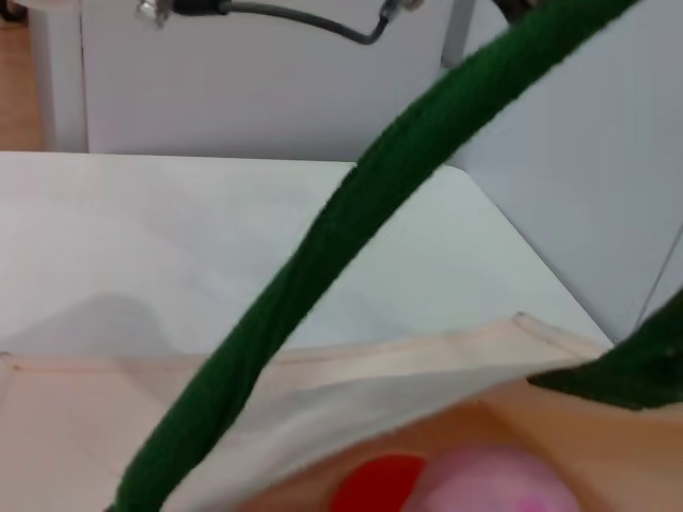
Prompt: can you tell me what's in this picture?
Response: it's a close view of an open, pale fabric bag with dark green handles on a white surface, with something red and something pink inside.

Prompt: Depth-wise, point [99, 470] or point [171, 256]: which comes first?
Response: Point [99, 470], I think.

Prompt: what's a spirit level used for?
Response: it's used to check whether a surface is perfectly horizontal or vertical.

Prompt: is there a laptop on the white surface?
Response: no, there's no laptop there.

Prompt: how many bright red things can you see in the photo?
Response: just one

